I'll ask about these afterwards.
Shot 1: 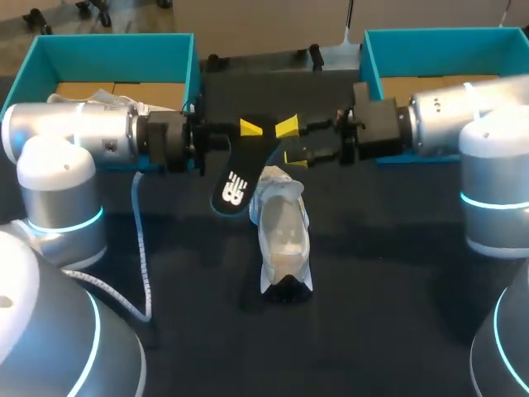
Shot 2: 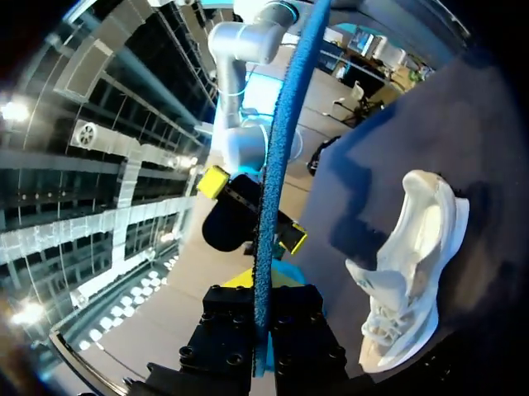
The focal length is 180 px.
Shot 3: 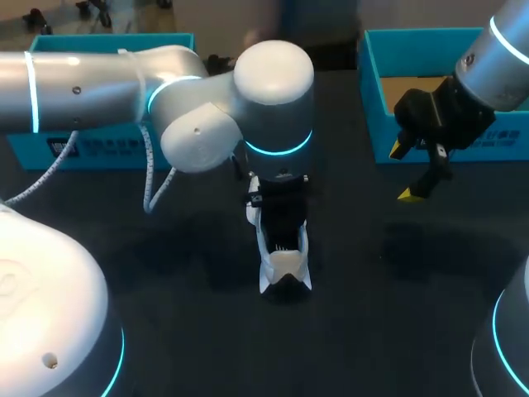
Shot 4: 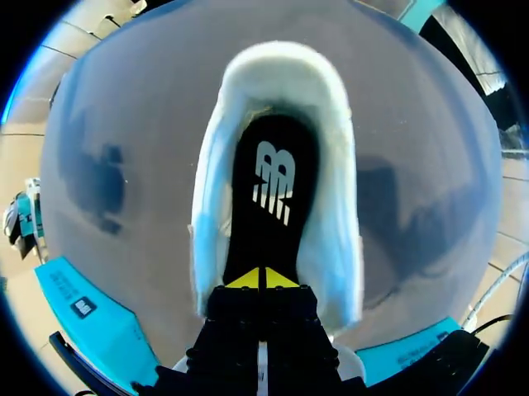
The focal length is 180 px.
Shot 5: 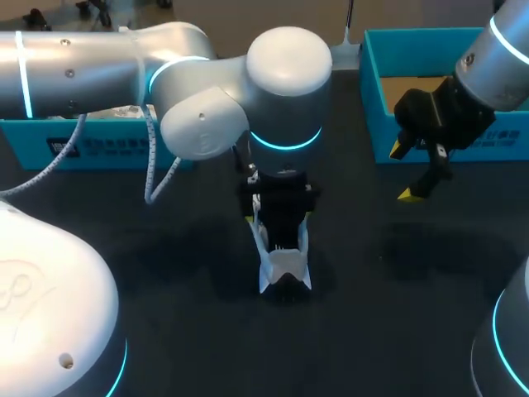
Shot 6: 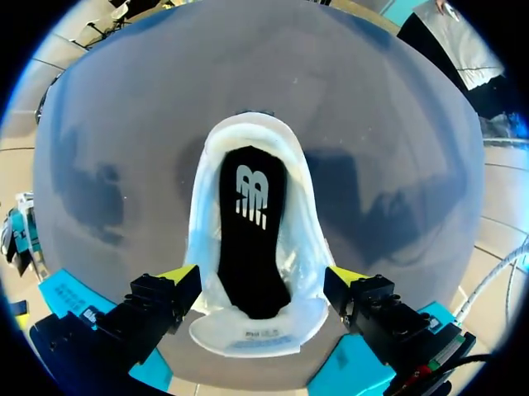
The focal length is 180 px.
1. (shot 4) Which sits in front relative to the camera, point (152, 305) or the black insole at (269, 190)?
black insole at (269, 190)
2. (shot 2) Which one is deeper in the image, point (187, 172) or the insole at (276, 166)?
point (187, 172)
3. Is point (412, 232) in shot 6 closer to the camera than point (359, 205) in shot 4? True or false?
False.
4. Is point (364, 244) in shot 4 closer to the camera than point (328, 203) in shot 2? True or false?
True.
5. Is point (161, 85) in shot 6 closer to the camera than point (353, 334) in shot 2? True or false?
True.
